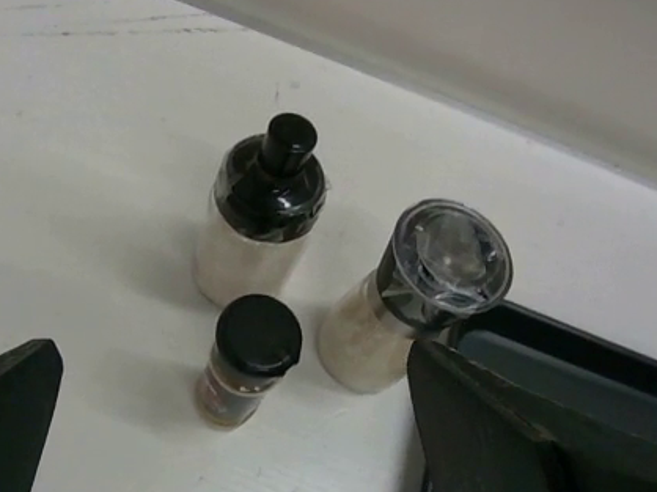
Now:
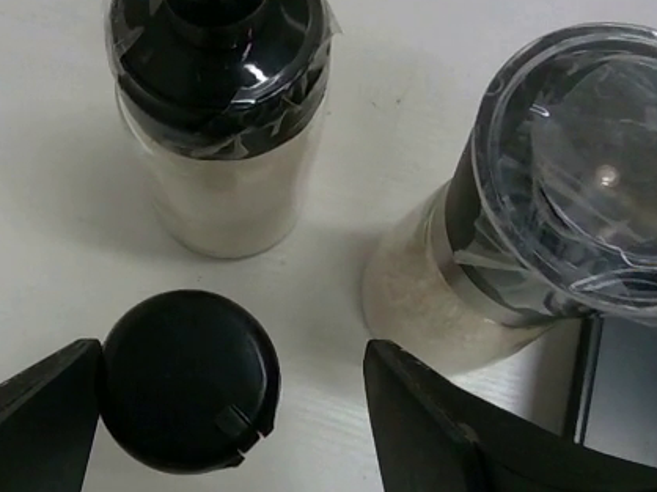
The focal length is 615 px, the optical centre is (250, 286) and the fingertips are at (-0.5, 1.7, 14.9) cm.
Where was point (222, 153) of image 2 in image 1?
[269, 238]
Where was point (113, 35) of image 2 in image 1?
[227, 175]
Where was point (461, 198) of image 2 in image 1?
[386, 265]
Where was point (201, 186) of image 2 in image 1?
[240, 261]
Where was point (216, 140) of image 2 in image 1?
[268, 231]
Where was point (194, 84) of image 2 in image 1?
[263, 202]
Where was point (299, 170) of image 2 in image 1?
[293, 261]
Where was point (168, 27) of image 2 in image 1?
[253, 175]
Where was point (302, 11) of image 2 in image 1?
[314, 180]
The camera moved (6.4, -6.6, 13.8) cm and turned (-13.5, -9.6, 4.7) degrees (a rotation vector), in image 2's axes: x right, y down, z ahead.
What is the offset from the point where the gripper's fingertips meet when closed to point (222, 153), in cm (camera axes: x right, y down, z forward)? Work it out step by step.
Match in image 1: (269, 238)
Lens distortion: small
Corrected for the turn = (269, 238) rotated by (13.5, 9.6, -4.7) degrees = (367, 78)
Parallax in x = 367 - 222 = 145 px
Pixels from centre = 367 - 250 = 117 px
Depth = (focal length · move right - pixels from centre · move ahead) / parallax = (615 · 6.4 - 117 · 13.8) / 145 = (3936 - 1614.6) / 145 = 2321.4 / 145 = 16.0 cm
Right of the camera = (x - centre x) · depth / focal length = (222 - 250) · 16.0 / 615 = -0.7 cm
Down from the camera = (y - centre y) · depth / focal length = (153 - 286) · 16.0 / 615 = -3.5 cm
Offset = (right, down, depth) - fingertips = (-0.7, -3.5, 16.0) - (-0.5, 1.7, 14.9) = (-0.2, -5.2, 1.1) cm
If I closed now, would that point be between the fingertips? no
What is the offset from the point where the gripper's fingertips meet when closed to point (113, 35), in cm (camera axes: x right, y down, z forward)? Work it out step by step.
Match in image 1: (227, 175)
Lens distortion: small
Corrected for the turn = (227, 175) rotated by (13.5, 9.6, -4.7) degrees = (317, 12)
Parallax in x = 317 - 113 = 204 px
Pixels from centre = 317 - 250 = 67 px
Depth = (focal length · move right - pixels from centre · move ahead) / parallax = (615 · 6.4 - 67 · 13.8) / 204 = (3936 - 924.6) / 204 = 3011.4 / 204 = 14.8 cm
Right of the camera = (x - centre x) · depth / focal length = (113 - 250) · 14.8 / 615 = -3.3 cm
Down from the camera = (y - centre y) · depth / focal length = (35 - 286) · 14.8 / 615 = -6.0 cm
Offset = (right, down, depth) - fingertips = (-3.3, -6.0, 14.8) - (-0.5, 1.7, 14.9) = (-2.8, -7.7, -0.1) cm
If I closed now, would that point be between the fingertips? no
